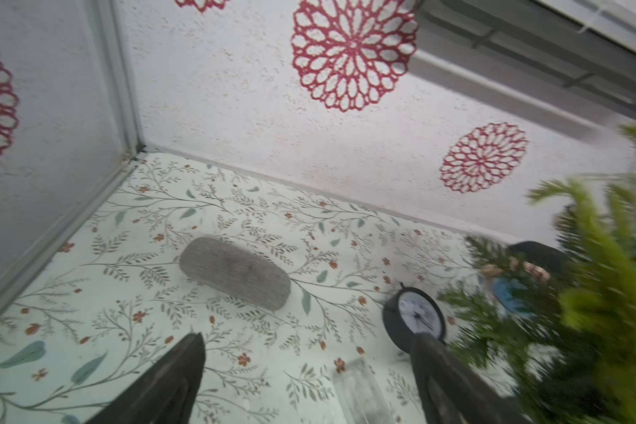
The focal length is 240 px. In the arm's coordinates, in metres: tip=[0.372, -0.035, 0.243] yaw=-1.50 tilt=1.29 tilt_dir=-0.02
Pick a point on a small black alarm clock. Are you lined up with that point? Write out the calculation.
Small black alarm clock: at (412, 313)
Going straight down, the gripper lands: below the picture
Error right in the picture ~ 0.214 m
Error up in the picture ~ 0.122 m
Picture right, in the arm's axes = (cos(yaw), sin(yaw)) = (cos(-1.50), sin(-1.50)) = (0.071, -0.997)
Picture up, in the arm's axes = (-sin(yaw), cos(yaw)) = (0.997, 0.071)
Move = error right * picture right + error up * picture up = 0.214 * (0.071, -0.997) + 0.122 * (0.997, 0.071) = (0.137, -0.205) m
Goal = tip + move = (0.372, -0.035) + (0.137, -0.205) = (0.509, -0.240) m
Distance to move = sqrt(0.137**2 + (-0.205)**2) = 0.247 m
Lined up (within 0.02 m)? 0.247 >= 0.02, so no
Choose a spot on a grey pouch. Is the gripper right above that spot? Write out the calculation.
Grey pouch: at (215, 263)
Going straight down, the gripper lands: below the picture
Error right in the picture ~ -0.079 m
Error up in the picture ~ 0.154 m
Picture right, in the arm's axes = (cos(yaw), sin(yaw)) = (cos(-1.50), sin(-1.50)) = (0.071, -0.997)
Picture up, in the arm's axes = (-sin(yaw), cos(yaw)) = (0.997, 0.071)
Move = error right * picture right + error up * picture up = -0.079 * (0.071, -0.997) + 0.154 * (0.997, 0.071) = (0.148, 0.090) m
Goal = tip + move = (0.372, -0.035) + (0.148, 0.090) = (0.520, 0.055) m
Distance to move = sqrt(0.148**2 + 0.090**2) = 0.173 m
Lined up (within 0.02 m)? 0.173 >= 0.02, so no
